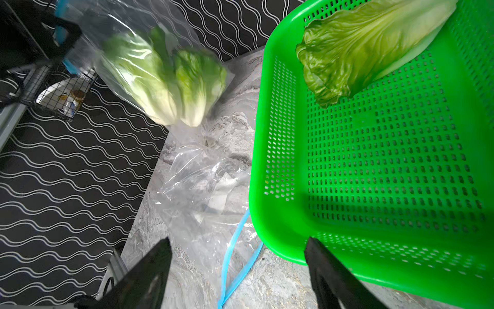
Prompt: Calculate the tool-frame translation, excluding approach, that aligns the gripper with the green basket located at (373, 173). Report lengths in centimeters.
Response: 17.5 cm right, 3.8 cm down

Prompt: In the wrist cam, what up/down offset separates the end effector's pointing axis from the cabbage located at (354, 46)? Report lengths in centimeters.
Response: 10.0 cm up

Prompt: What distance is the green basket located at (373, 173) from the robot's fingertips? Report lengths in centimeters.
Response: about 22.2 cm

